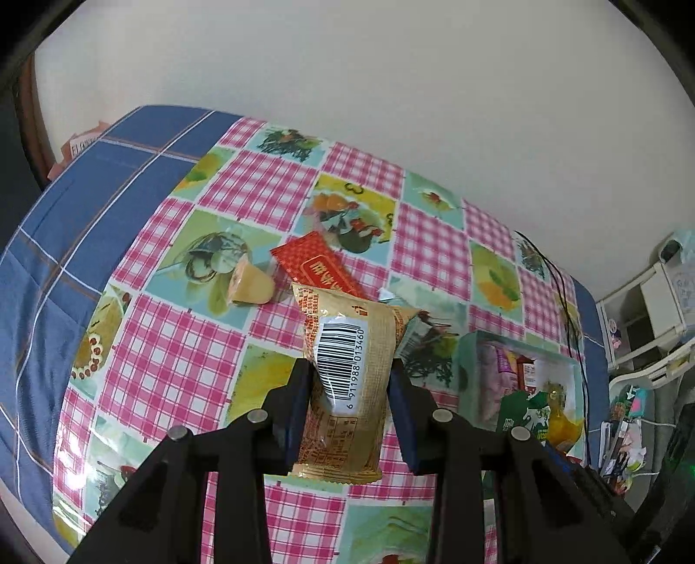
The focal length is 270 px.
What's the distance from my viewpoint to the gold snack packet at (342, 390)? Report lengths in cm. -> about 9.6 centimetres
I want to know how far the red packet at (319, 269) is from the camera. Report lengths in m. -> about 0.273 metres
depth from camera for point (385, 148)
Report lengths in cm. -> about 39.1 centimetres
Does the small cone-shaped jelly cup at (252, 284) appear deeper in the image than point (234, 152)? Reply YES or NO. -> NO
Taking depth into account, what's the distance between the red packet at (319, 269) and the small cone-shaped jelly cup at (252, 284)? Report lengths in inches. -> about 3.0 inches
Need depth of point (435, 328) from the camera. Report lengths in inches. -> about 11.8 inches
